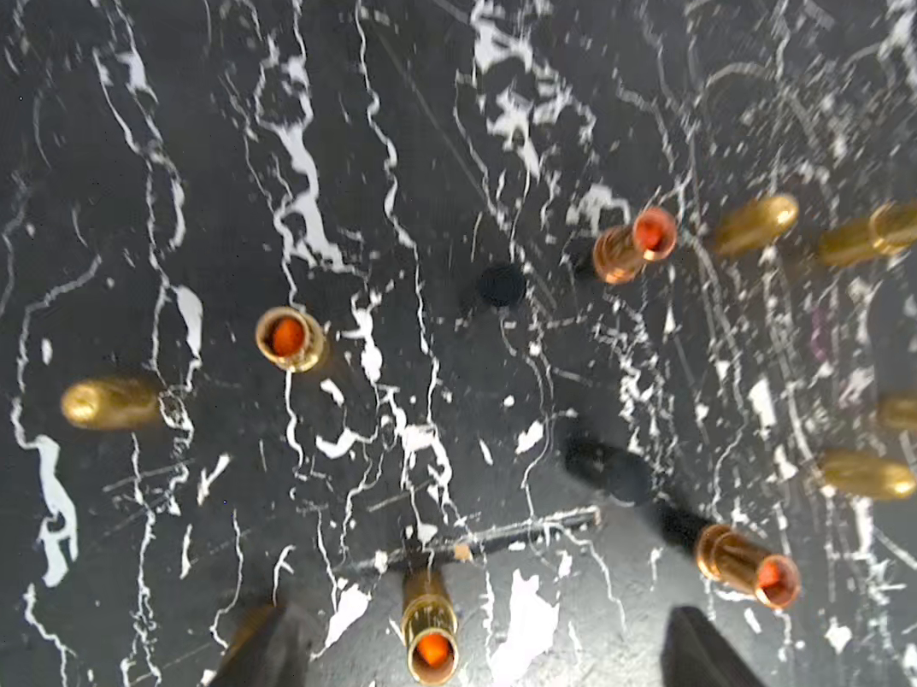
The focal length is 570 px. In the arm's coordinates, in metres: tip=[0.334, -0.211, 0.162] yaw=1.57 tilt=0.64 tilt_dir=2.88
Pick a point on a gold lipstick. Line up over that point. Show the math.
Gold lipstick: pixel (432, 632)
Going straight down, the gripper lands at: (428, 498)
Offset right in the image ≈ -0.002 m
Offset up in the image ≈ -0.033 m
Image right, in the arm's axes = (cos(yaw), sin(yaw)) = (cos(1.57), sin(1.57)) = (0.001, 1.000)
Image up, in the arm's axes = (-sin(yaw), cos(yaw)) = (-1.000, 0.001)
Move = offset right * image right + offset up * image up = -0.002 * (0.001, 1.000) + (-0.033) * (-1.000, 0.001) = (0.033, -0.002) m
Goal = tip + move = (0.334, -0.211) + (0.033, -0.002) = (0.367, -0.213) m
Length of the move = sqrt(0.033^2 + (-0.002)^2) = 0.033 m
Lined up before the move (within 0.02 m)? 0.033 >= 0.02, so no
